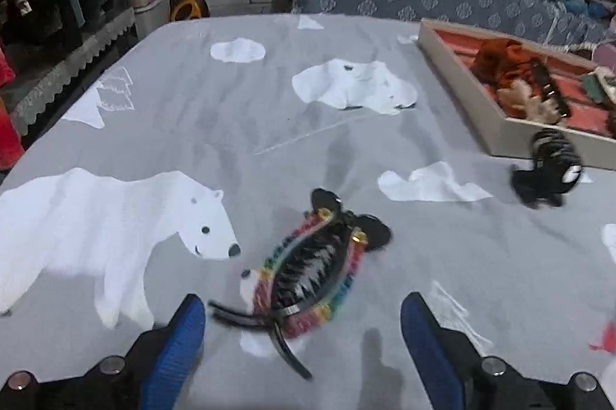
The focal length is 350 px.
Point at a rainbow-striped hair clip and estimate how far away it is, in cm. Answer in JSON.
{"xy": [304, 283], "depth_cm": 14.3}
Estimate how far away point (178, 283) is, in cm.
15.7
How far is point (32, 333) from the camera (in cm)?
12.8
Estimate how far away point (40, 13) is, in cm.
96.6
